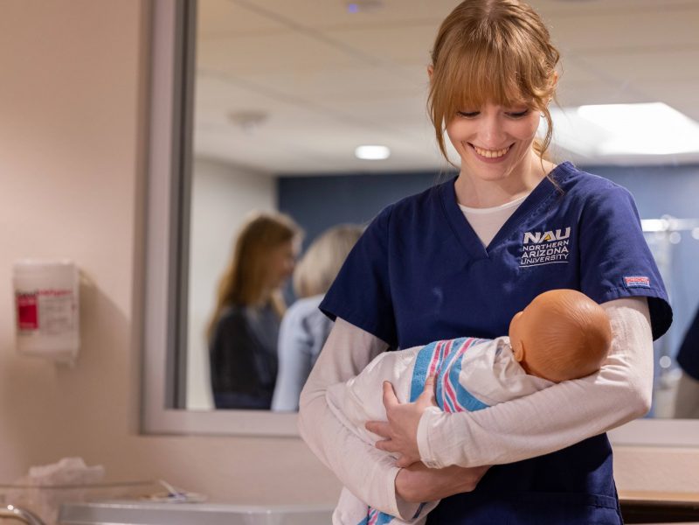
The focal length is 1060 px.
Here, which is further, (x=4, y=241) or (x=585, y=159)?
(x=585, y=159)

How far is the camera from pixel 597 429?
1187 millimetres

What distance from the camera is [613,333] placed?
122 cm

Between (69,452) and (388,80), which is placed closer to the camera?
(69,452)

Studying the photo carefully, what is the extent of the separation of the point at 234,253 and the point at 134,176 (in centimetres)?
262

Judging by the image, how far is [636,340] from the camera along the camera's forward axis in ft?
3.98

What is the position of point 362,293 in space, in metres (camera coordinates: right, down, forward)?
(0.02, 0.04, 1.46)

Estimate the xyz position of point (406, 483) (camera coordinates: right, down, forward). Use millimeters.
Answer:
(68, 260, 1255)

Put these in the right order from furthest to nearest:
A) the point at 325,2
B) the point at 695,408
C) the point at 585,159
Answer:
the point at 585,159 → the point at 325,2 → the point at 695,408

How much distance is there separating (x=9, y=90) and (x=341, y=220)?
5.16m

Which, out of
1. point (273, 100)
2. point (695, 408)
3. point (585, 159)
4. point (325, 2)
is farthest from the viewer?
point (273, 100)

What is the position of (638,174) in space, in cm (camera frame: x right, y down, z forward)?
(107, -33, 395)

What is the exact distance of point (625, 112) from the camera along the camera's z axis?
375cm

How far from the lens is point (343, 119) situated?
5809 mm

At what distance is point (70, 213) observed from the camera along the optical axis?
7.64 ft

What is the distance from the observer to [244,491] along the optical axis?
2195 mm

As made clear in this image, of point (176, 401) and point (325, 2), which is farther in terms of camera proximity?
point (325, 2)

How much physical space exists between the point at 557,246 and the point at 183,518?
2.44 feet

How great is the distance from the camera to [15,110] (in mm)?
2385

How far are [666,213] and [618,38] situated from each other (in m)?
1.24

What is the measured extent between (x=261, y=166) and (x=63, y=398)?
17.6ft

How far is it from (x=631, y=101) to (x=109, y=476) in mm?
2240

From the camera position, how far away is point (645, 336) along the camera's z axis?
4.04 ft
